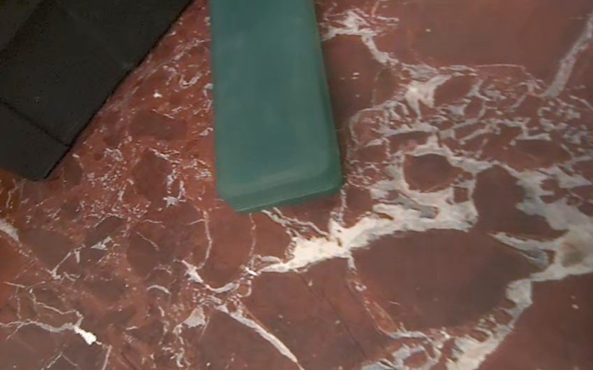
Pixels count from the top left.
1. In terms of depth, which comes first from the camera: pixel 535,359 or pixel 125,318?
pixel 535,359
2. How far does the camera sit from pixel 389,34? Use millimetres.
300 mm
3. Estimate how far from the lens pixel 368,167 is. Use millimetres.
274 mm
4. Please tell me the depth of pixel 214,230 as seen from the camera. Use millimetres.
292 mm
5. How far is pixel 268,238 from where the picture was taken? Use millimetres.
279 mm
6. distance camera pixel 189,214
Use millimetres.
302 mm
